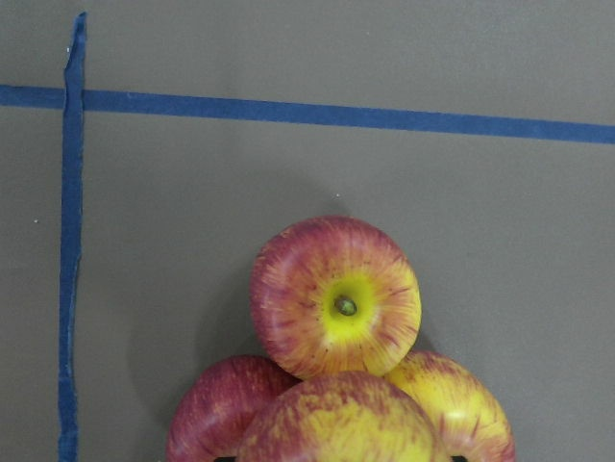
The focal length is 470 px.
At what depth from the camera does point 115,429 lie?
20.6 cm

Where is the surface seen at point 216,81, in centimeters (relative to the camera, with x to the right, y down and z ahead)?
(-5.8, -6.6, 20.8)

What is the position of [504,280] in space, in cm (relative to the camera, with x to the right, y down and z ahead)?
(7.5, 2.4, 22.7)

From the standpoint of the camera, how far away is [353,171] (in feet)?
0.71

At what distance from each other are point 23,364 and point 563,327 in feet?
0.82

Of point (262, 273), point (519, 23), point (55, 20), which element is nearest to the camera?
point (262, 273)

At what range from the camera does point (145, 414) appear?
20.7 centimetres

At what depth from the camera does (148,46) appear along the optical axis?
0.669 feet

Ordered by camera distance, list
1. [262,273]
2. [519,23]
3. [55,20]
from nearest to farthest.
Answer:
[262,273]
[55,20]
[519,23]

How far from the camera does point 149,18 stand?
0.20 m

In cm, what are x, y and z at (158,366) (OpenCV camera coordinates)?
(-8.4, 6.0, 20.8)

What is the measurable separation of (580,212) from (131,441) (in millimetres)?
236

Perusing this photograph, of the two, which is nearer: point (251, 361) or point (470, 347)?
point (251, 361)

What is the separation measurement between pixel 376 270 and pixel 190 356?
0.340ft

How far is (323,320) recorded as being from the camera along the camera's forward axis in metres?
0.16

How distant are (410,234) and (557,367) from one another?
3.94 inches

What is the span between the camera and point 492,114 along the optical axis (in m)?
0.22

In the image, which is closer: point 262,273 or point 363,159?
point 262,273

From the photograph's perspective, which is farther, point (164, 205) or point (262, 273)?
point (164, 205)

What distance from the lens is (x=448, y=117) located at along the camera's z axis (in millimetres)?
221

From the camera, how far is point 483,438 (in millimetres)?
168

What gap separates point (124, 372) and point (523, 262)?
191mm

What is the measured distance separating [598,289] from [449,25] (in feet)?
0.49
